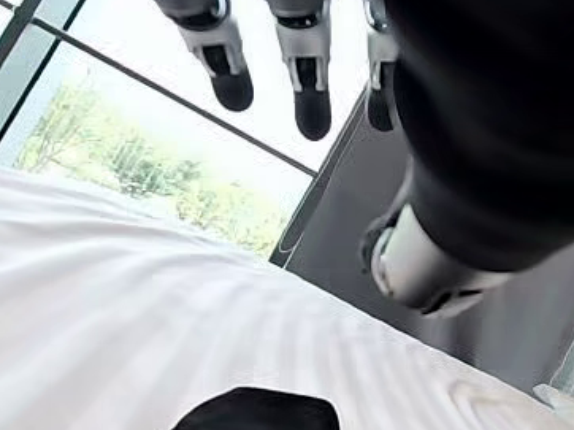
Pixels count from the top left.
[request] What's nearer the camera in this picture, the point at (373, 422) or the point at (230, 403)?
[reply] The point at (230, 403).
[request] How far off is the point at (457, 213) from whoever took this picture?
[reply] 10.6 cm.
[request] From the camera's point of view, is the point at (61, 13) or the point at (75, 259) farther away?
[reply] The point at (61, 13).
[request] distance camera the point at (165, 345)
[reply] 40.1 cm.
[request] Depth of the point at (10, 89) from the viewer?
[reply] 215.9 cm.
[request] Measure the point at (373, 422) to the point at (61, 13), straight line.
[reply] 227.0 cm.
